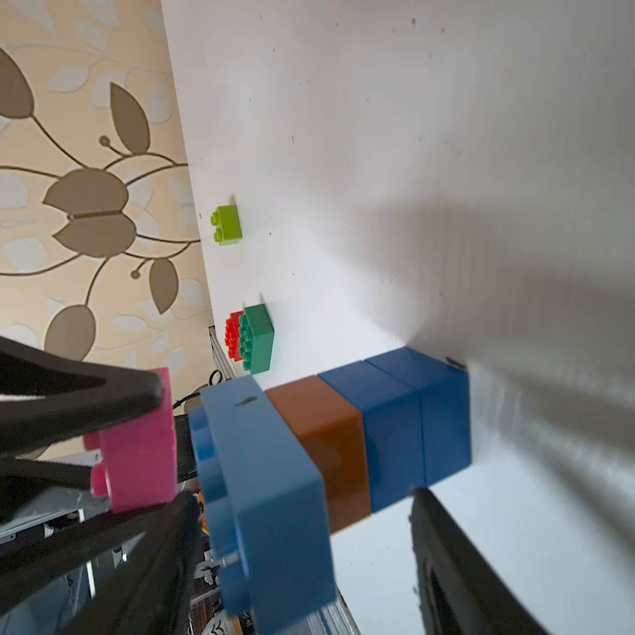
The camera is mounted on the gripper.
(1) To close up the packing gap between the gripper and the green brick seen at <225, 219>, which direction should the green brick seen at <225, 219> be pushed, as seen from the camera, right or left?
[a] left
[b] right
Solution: b
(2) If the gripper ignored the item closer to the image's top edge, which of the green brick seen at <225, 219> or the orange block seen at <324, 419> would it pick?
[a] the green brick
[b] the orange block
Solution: b
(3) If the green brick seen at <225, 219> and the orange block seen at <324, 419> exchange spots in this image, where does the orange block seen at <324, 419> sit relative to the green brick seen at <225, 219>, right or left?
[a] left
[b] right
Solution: a
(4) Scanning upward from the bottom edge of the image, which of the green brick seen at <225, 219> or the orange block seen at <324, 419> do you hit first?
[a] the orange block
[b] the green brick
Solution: a
